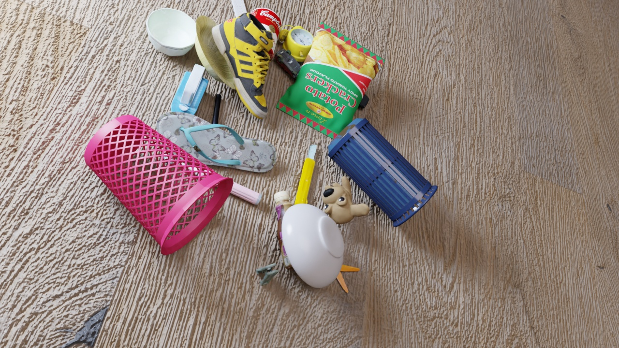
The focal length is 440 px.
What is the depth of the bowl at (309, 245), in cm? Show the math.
Opposite edges: (312, 205), (312, 287)
Physical size across the view ≈ 16.6 cm
Apparent size = 287 - 205 = 82 px
Depth = focal length × physical size / apparent size = 440 × 16.6 / 82 = 89.1 cm
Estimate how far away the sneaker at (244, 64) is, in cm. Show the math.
Opposite edges: (226, 20), (266, 115)
Physical size across the view ≈ 23.9 cm
Apparent size = √((266 - 226)² + (115 - 20)²) = 103 px
Depth = focal length × physical size / apparent size = 440 × 23.9 / 103 = 102.1 cm
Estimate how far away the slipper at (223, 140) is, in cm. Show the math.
Opposite edges: (156, 125), (274, 164)
Physical size across the view ≈ 26.8 cm
Apparent size = √((274 - 156)² + (164 - 125)²) = 124 px
Depth = focal length × physical size / apparent size = 440 × 26.8 / 124 = 95.1 cm
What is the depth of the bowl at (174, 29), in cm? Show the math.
Opposite edges: (147, 31), (196, 31)
Physical size across the view ≈ 11.4 cm
Apparent size = 196 - 147 = 49 px
Depth = focal length × physical size / apparent size = 440 × 11.4 / 49 = 102.4 cm
